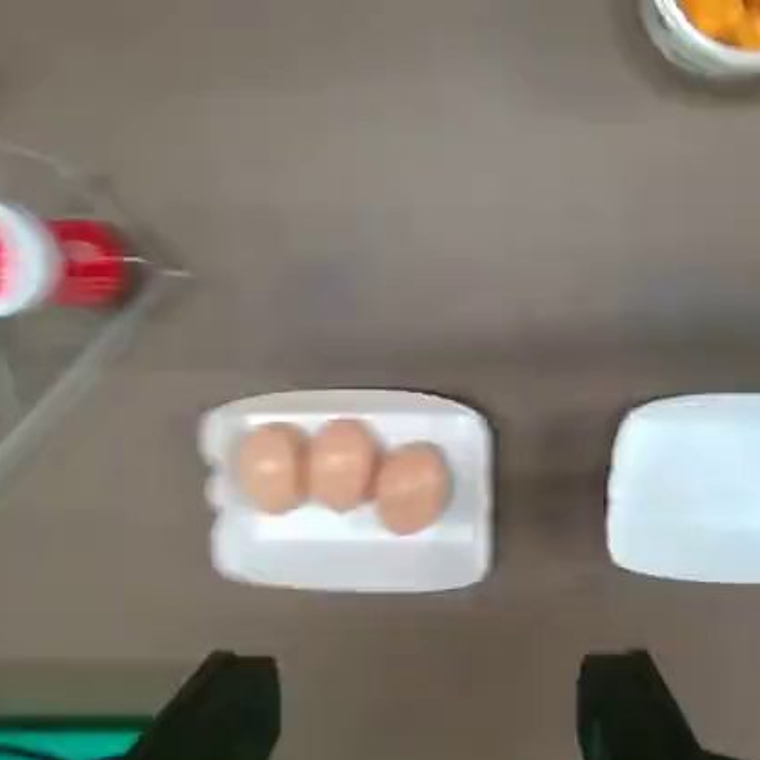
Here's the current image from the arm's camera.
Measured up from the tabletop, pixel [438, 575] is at 1.6 centimetres.
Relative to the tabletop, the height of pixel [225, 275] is 0.0 centimetres.
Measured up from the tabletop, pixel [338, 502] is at 3.2 centimetres.
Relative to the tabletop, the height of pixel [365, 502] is 2.4 centimetres.
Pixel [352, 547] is 1.6 centimetres above the tabletop.
